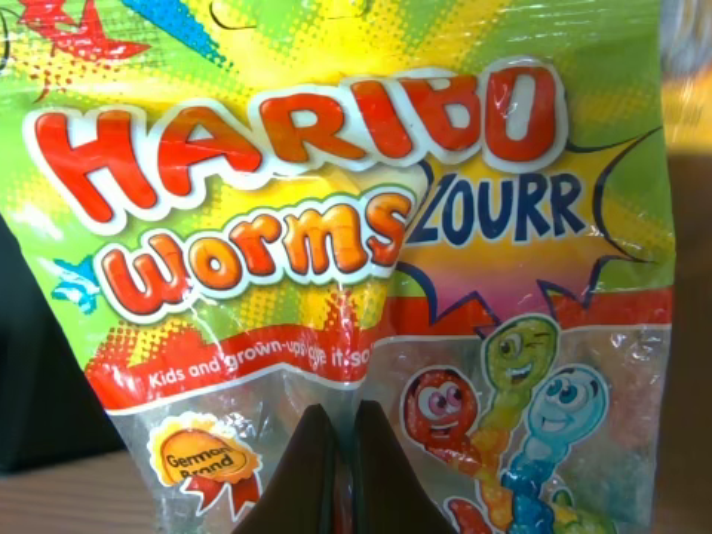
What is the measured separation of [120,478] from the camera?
20.1cm

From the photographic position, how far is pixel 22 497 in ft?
0.67

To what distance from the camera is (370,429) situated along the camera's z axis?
0.08m

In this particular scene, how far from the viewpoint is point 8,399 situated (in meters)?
0.21

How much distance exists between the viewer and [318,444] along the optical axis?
0.08 m

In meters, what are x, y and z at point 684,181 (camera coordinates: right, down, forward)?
(0.130, -0.034, 0.194)

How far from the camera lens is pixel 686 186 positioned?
0.635ft

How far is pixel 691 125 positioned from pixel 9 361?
1.005 feet

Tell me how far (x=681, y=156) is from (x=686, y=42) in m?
0.04

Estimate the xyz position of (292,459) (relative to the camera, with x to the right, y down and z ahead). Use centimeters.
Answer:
(-1.0, 2.9, 7.3)

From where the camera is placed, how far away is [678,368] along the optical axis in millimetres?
180

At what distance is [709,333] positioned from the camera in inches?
7.13

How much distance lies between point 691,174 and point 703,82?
3.4cm

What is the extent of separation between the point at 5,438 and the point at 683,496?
0.27 m

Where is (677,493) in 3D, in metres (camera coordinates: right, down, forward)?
(0.112, 0.079, 0.171)

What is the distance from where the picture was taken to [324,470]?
0.229ft
